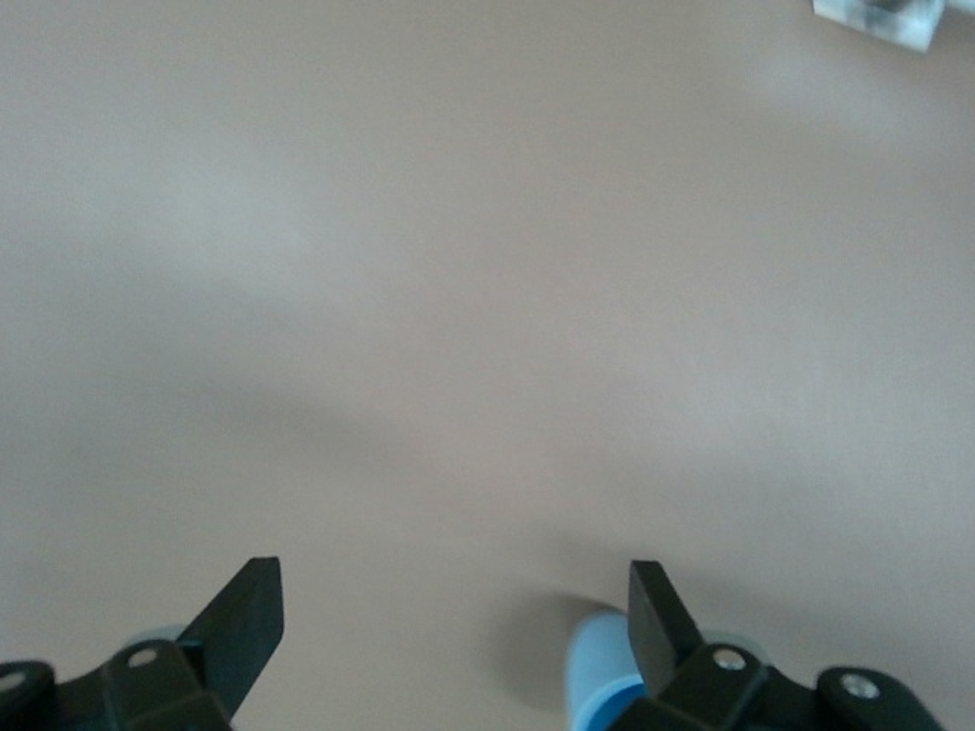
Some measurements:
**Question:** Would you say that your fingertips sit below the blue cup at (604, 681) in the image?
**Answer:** No.

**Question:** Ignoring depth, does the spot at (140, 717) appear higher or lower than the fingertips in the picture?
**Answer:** In the picture, the spot at (140, 717) appears lower than the fingertips.

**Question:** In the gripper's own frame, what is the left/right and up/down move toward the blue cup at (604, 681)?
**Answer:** It's 68 millimeters to the right and 109 millimeters down in the gripper's frame.

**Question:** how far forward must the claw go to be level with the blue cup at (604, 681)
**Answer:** Estimated 129 millimeters.

